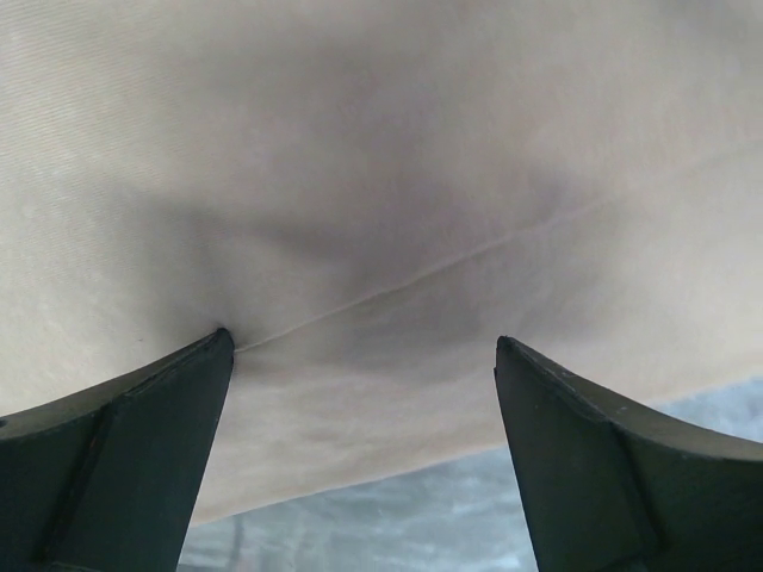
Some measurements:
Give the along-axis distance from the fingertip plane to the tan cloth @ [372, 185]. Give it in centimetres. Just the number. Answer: 2.3
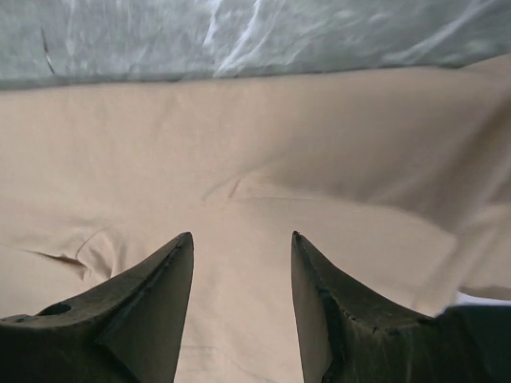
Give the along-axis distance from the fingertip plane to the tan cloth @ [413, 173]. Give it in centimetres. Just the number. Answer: 3.5
